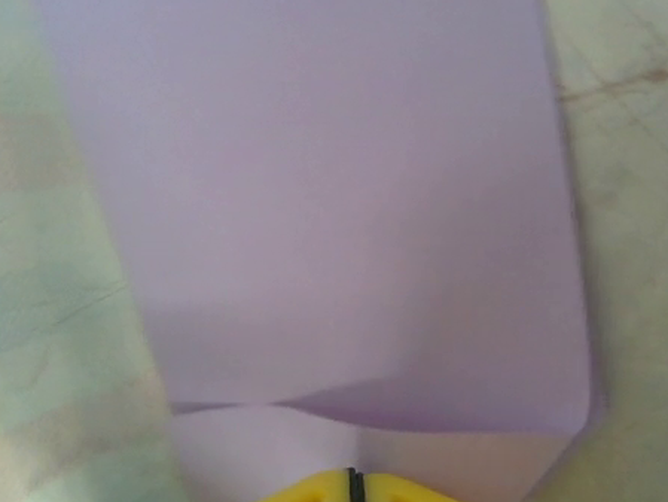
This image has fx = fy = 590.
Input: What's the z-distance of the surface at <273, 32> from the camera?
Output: 0.096 m.
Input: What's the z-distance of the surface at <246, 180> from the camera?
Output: 0.107 m.
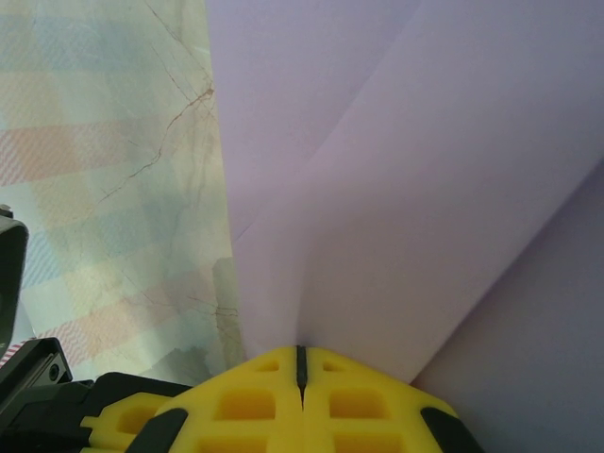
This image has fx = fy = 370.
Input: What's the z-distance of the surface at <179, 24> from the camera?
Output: 0.089 m.
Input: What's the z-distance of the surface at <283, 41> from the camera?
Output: 0.068 m.
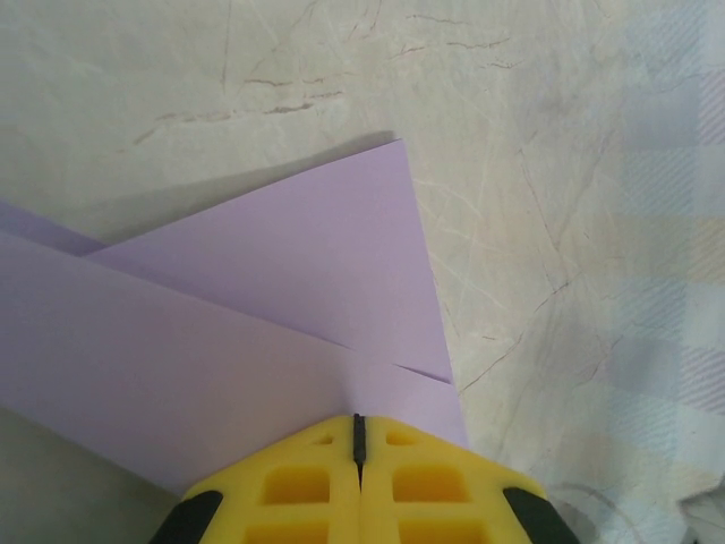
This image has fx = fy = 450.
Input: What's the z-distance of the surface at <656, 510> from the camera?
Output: 0.289 m.
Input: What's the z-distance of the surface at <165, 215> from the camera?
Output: 0.066 m.
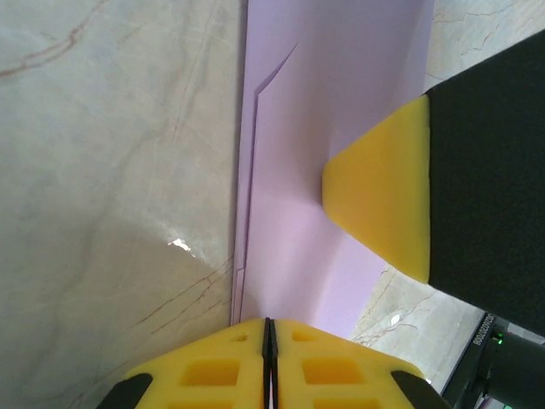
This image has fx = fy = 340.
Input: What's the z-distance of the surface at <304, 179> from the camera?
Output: 0.096 m.
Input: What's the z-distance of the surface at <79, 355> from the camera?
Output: 0.060 m.
